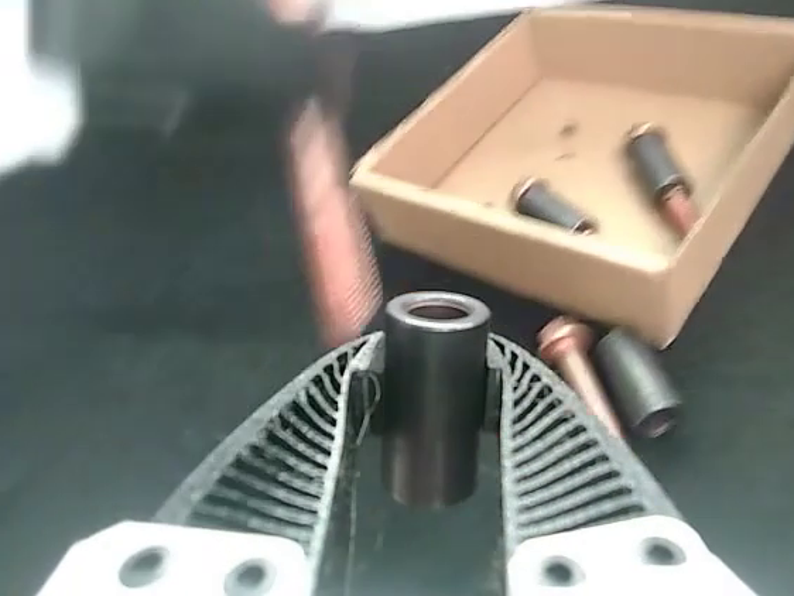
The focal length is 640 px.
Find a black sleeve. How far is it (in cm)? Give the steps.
Position in the image: (435, 413)
Opposite edges: (427, 509), (448, 292)
Apparent size = √((448 - 427)² + (509 - 292)²) = 218 px
Actual size ≈ 4.1 cm
Distance = focal length × actual size / apparent size = 640 × 4.1 / 218 = 12.0 cm
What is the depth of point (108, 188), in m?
0.457
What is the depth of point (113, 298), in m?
0.360
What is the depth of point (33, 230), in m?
0.444
